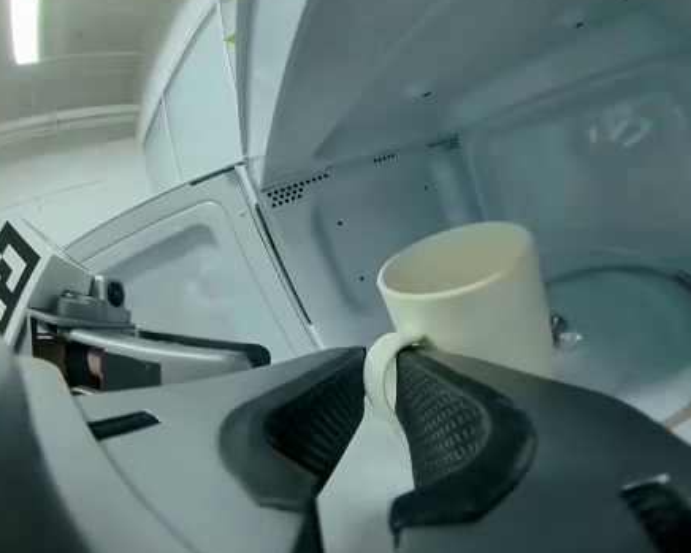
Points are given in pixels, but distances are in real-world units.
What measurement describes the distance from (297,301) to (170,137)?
7.754 feet

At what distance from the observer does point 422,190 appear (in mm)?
271

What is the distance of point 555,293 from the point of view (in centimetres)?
16.6

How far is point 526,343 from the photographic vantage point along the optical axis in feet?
0.302

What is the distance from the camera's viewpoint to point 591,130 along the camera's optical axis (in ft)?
0.390

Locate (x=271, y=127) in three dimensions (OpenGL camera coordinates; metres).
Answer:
(-0.027, 0.050, -0.072)

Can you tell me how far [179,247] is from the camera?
0.650ft

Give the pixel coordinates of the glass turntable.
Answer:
[639, 333]

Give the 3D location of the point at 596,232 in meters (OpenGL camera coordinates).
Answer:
(0.248, 0.032, -0.158)

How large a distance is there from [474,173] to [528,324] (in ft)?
0.829

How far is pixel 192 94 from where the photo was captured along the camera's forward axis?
125.0cm

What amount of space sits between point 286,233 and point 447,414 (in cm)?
17.7

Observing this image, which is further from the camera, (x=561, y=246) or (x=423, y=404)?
(x=561, y=246)

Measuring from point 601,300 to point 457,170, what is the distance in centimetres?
22.5

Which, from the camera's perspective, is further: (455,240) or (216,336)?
(216,336)

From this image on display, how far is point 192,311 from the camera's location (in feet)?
0.707

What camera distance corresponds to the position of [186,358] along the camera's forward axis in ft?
0.343

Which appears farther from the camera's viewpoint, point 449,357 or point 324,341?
point 324,341

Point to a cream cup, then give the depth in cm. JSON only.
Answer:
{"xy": [473, 292], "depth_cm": 9.1}
